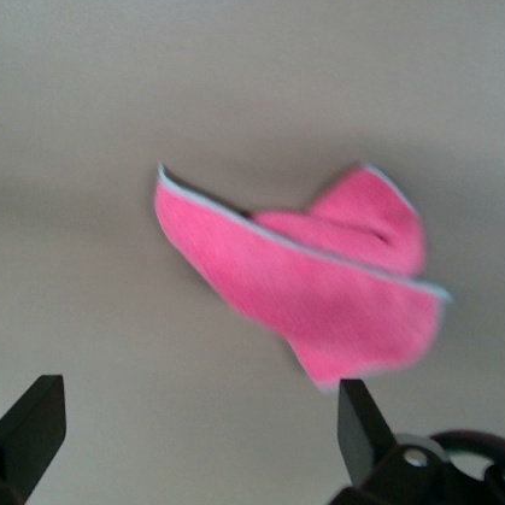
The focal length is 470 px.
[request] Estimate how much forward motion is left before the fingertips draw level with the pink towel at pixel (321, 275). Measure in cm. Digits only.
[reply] 14.7
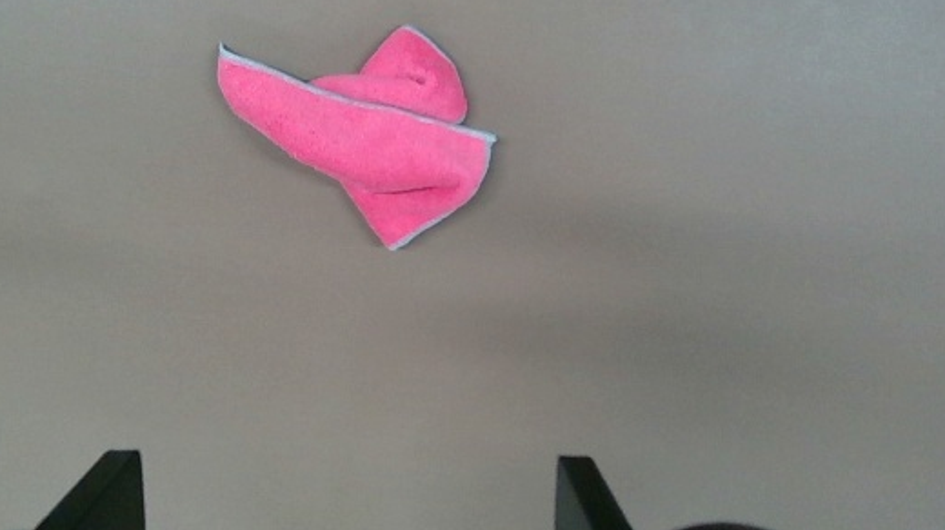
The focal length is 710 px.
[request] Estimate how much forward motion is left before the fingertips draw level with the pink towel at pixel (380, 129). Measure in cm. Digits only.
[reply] 36.6
